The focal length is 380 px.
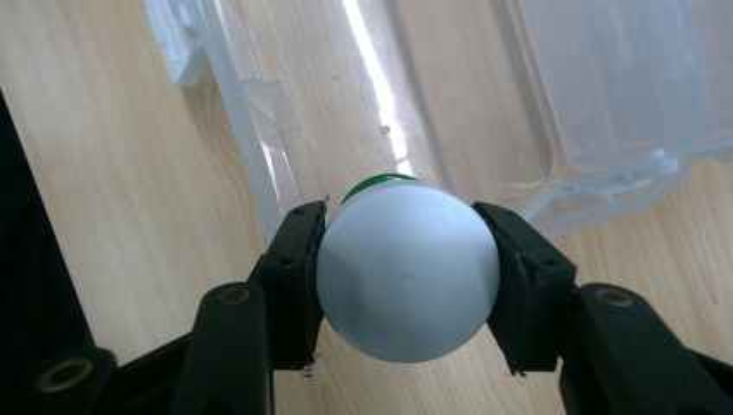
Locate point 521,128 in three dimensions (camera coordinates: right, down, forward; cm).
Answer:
(10.7, -5.4, 25.9)

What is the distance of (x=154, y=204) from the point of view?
0.807 ft

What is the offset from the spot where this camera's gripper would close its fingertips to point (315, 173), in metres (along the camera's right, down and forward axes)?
(-0.042, -0.029, 0.138)

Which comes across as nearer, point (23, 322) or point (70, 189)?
point (70, 189)

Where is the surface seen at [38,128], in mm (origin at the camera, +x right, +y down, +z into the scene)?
(-212, -51, 242)

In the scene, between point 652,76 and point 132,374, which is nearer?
point 132,374

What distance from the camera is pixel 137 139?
9.65 inches

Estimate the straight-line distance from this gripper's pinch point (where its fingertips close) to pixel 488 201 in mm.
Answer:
164

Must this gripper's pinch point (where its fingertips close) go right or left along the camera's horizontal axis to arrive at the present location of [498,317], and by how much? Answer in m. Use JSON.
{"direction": "right", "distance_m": 0.021}

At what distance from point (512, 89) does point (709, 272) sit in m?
0.193

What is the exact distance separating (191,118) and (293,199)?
86 millimetres

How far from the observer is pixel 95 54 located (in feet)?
0.799

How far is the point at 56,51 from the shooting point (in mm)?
242

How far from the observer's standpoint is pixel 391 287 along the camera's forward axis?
8.0 centimetres

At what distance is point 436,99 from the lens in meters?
0.255

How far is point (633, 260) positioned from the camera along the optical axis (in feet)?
0.864

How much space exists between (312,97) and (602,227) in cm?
22.0

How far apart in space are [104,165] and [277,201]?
0.115 metres

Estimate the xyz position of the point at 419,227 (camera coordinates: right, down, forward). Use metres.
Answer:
(0.011, 0.004, 0.080)

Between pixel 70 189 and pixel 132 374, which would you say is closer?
pixel 132 374

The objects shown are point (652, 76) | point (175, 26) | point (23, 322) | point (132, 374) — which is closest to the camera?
point (132, 374)

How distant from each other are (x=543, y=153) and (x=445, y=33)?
0.106 metres

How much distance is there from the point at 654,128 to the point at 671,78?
0.038 metres

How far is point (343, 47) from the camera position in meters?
0.251

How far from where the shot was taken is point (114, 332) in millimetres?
245

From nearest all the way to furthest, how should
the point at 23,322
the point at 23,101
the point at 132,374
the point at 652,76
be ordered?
the point at 132,374
the point at 23,101
the point at 652,76
the point at 23,322

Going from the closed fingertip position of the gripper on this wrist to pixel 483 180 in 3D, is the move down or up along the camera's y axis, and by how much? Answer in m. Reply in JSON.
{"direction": "up", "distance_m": 0.025}
